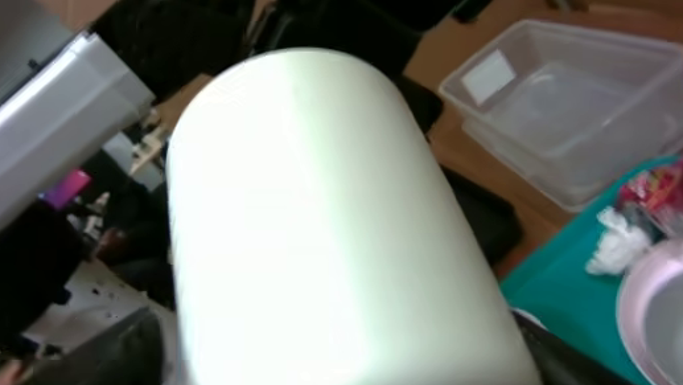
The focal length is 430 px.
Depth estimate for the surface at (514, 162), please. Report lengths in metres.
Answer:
0.635 m
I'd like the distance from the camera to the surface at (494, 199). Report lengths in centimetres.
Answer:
59.6 cm
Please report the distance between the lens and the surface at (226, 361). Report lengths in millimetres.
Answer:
68 mm
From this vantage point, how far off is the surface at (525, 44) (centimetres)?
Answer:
72.7 cm
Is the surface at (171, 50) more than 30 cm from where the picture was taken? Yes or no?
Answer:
no
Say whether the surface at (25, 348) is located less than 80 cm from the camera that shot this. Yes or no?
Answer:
yes
